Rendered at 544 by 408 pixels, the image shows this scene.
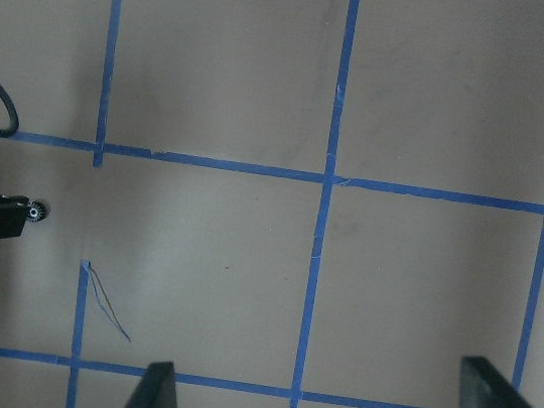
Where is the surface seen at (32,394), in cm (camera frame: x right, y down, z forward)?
(-26.9, 21.4, 53.1)

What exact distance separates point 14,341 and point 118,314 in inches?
4.81

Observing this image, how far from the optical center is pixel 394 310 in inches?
20.07

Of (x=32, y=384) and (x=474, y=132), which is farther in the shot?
(x=32, y=384)

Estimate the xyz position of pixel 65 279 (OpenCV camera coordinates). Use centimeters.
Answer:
(-22.6, 8.3, 51.8)

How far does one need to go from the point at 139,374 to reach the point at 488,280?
0.40 m

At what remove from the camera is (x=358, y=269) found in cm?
50.7

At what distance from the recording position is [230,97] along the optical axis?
494mm

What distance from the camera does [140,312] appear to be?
0.52 m

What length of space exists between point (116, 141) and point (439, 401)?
1.489 ft

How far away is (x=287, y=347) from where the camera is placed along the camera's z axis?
0.52 metres

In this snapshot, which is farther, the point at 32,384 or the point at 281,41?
the point at 32,384

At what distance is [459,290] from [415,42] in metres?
0.27

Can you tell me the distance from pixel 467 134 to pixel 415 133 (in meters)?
0.06

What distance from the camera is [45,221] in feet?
1.68

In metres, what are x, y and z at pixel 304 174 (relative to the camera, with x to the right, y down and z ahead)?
(0.035, -0.031, 0.499)

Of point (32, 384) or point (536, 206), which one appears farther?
point (32, 384)

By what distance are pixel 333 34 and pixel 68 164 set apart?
1.030ft

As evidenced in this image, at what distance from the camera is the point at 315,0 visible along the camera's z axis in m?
0.48

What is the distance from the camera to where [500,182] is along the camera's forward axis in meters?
0.49

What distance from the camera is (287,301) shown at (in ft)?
1.68
